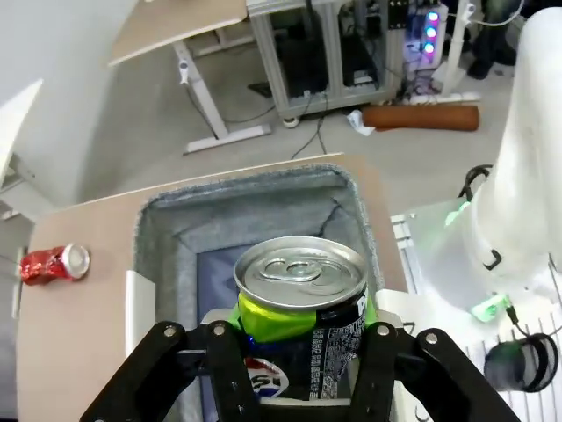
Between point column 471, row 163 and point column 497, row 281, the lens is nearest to point column 497, row 281.
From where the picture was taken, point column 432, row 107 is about 1396 millimeters away.
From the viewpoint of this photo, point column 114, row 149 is 1832 millimeters away.
